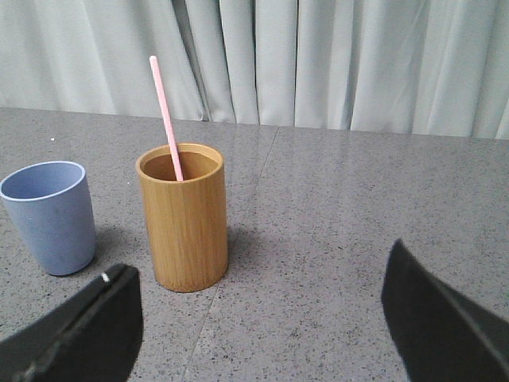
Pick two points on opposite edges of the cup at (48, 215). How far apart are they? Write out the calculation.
Actual size ≈ 12.0 cm
Endpoints: (39, 163), (59, 275)
Size in pixels = √((59 − 39)² + (275 − 163)²) = 114 px
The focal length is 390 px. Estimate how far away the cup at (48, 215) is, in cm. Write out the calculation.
Distance = focal length × actual size / size in pixels = 390 × 12.0 / 114 = 41.1 cm
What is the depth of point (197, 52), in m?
0.74
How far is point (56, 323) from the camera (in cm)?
8.1
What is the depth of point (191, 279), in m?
0.39
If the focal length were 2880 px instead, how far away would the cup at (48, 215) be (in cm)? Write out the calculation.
Distance = focal length × actual size / size in pixels = 2880 × 12.0 / 114 = 303.2 cm
